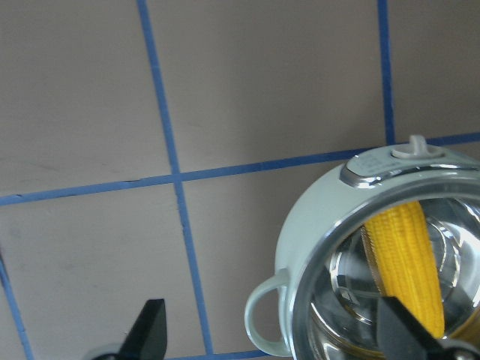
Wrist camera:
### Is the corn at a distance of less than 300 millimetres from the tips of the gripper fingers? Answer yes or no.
yes

